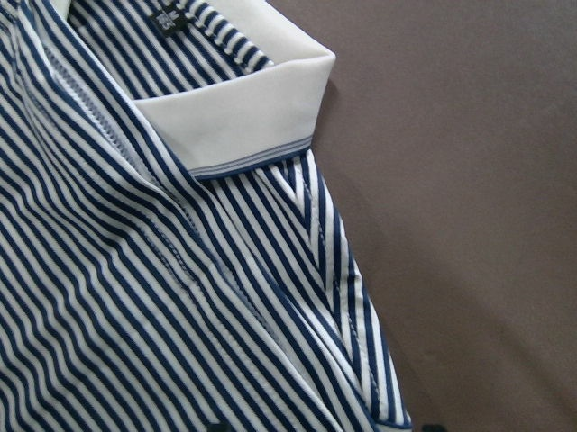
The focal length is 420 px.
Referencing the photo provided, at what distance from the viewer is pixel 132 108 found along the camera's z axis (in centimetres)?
18.4

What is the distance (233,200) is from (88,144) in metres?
0.07

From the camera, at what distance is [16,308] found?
0.18m

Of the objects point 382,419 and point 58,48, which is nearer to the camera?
point 382,419

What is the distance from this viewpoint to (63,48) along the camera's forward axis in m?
0.19

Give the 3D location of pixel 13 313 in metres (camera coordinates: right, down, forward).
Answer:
(-0.123, 0.044, 0.184)

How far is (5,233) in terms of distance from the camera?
0.19 metres

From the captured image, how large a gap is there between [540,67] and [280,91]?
4.37 inches

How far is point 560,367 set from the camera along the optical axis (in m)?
0.16

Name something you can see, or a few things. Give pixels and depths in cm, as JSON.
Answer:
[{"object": "polo shirt", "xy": [134, 297], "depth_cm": 17.6}, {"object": "black neck tag", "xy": [163, 22], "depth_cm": 19.6}]

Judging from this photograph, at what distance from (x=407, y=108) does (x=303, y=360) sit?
0.11 metres

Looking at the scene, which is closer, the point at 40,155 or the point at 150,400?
the point at 150,400

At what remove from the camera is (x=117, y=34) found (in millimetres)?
199

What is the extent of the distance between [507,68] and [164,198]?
15.7 centimetres

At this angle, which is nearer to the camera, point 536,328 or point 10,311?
point 536,328

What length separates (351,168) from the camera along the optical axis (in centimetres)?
17.9

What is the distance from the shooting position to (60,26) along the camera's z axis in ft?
0.64

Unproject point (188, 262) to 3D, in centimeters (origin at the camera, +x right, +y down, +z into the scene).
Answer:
(-4.3, 2.0, 17.8)
